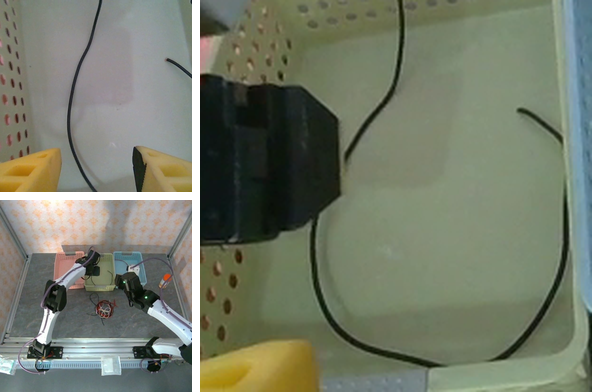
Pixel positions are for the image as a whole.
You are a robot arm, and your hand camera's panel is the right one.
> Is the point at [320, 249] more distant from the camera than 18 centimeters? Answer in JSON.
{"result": true}
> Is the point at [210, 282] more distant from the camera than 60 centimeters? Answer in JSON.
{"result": false}
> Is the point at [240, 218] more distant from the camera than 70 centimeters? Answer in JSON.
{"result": false}
